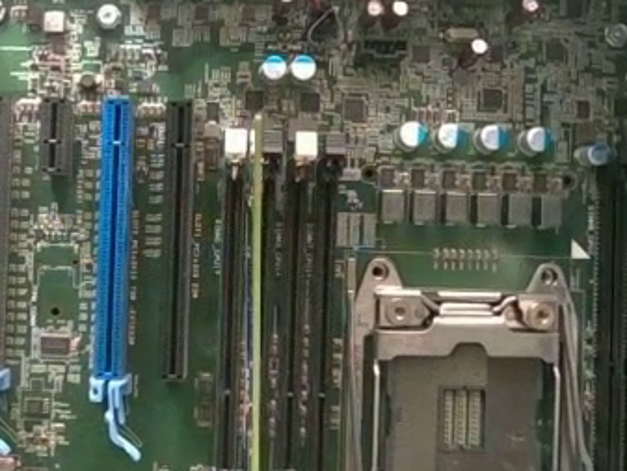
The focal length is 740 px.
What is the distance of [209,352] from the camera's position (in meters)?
0.24

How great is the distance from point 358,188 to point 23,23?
4.93 inches

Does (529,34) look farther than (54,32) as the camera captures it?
Yes

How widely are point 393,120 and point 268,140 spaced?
0.05 m

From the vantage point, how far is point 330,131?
0.25 metres

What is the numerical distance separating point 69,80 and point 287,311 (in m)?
0.10

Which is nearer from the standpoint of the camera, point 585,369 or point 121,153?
point 121,153

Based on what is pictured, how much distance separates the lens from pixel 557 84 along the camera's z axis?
256 millimetres

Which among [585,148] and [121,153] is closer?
[121,153]

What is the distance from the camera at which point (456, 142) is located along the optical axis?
0.807 feet

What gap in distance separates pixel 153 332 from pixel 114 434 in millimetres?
35

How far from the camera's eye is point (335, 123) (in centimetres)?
24.6

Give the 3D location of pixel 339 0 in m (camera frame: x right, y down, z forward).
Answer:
(0.008, -0.078, 0.244)

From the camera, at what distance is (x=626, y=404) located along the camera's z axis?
0.841ft

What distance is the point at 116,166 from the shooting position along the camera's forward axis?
0.756 ft

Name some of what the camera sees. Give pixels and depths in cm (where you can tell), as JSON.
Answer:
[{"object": "ram", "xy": [257, 302]}, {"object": "CPU socket", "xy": [460, 408], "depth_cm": 24.8}]

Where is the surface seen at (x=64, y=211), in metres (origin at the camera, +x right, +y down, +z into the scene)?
(-0.083, -0.008, 0.235)

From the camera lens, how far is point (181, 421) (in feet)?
0.79
